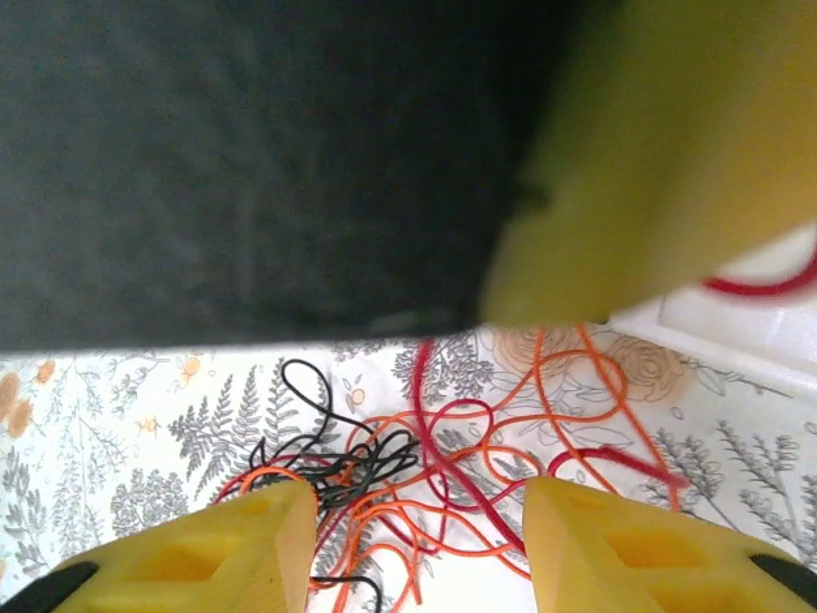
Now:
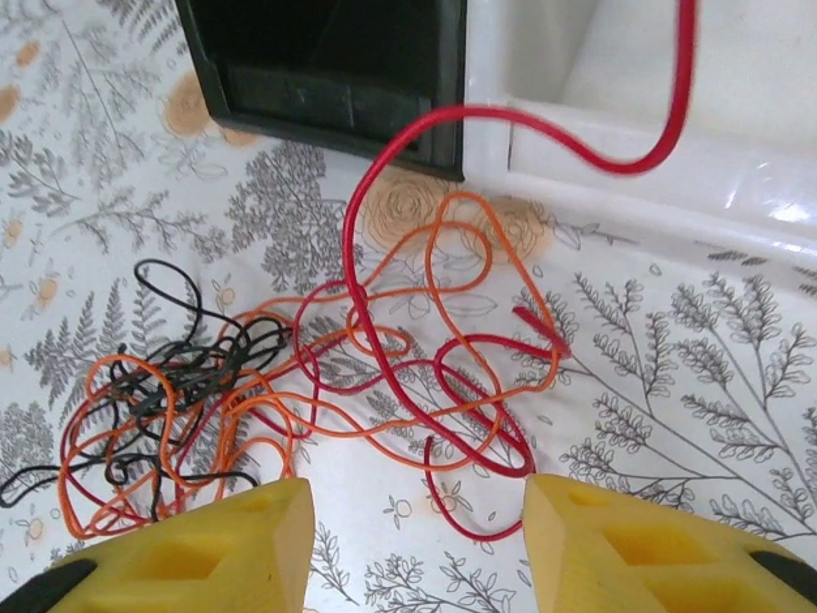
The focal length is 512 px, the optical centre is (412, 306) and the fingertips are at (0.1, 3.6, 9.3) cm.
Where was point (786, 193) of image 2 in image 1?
out of view
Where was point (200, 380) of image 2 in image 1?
[340, 491]
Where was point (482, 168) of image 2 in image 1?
[630, 318]
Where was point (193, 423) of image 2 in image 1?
[324, 523]
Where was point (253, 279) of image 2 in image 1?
[383, 383]
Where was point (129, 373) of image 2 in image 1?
[268, 466]
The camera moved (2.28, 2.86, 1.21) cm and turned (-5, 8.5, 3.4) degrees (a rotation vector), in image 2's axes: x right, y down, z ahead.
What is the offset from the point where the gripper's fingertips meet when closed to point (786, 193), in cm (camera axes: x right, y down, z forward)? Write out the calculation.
In image 1: out of view, so can't triangulate
Estimated depth ≈ 11.9 cm
Right of the camera = (x − centre x) × depth ÷ focal length = (786 − 412) × 11.9 ÷ 512 = 8.7 cm
Down from the camera = (y − centre y) × depth ÷ focal length = (193 − 306) × 11.9 ÷ 512 = -2.6 cm
From the fingertips = (right, down, depth) − fingertips = (8.7, -2.6, 11.9) − (0.1, 3.6, 9.3) = (8.6, -6.2, 2.6) cm
If I closed now, would that point be between the fingertips? no
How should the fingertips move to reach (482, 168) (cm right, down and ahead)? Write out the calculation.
In image 1: (630, 318)
Lens distortion: small
Without the rotation = (630, 318) rotated by (5, -8.5, -3.4) degrees = (544, 264)
Shift in y = 264 − 168 = 96 px
Pixels from centre = 264 − 306 = -42 px
Depth = (focal length × move down − pixels from centre × move ahead) ÷ shift = (512 × 2.86 − (-42) × 1.21) ÷ 96 = (1464.32 − (-50.82)) ÷ 96 = 1515.14 ÷ 96 = 15.8 cm
Right of the camera = (x − centre x) × depth ÷ focal length = (482 − 412) × 15.8 ÷ 512 = 2.2 cm
Down from the camera = (y − centre y) × depth ÷ focal length = (168 − 306) × 15.8 ÷ 512 = -4.3 cm
From the fingertips = (right, down, depth) − fingertips = (2.2, -4.3, 15.8) − (0.1, 3.6, 9.3) = (2.1, -7.9, 6.5) cm
If I closed now, would that point be between the fingertips? no
